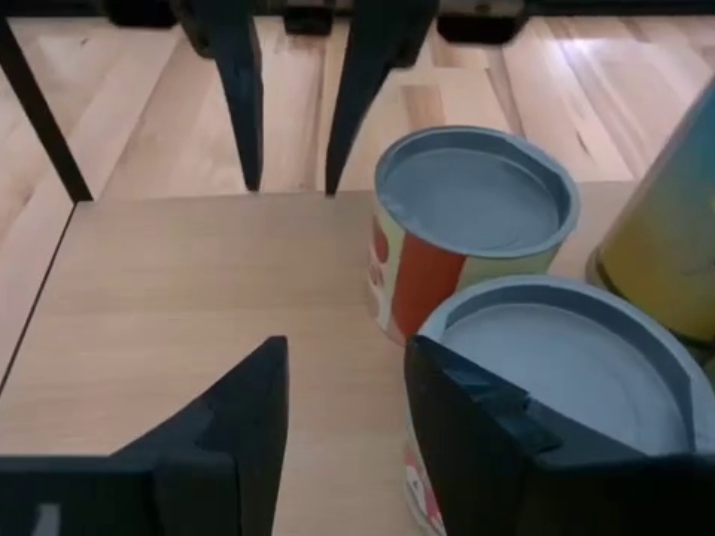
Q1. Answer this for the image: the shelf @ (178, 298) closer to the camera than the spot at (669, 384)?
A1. no

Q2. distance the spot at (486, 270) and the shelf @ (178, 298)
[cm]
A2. That's roughly 12.2 cm.

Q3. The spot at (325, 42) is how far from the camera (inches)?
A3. Close to 17.4 in.

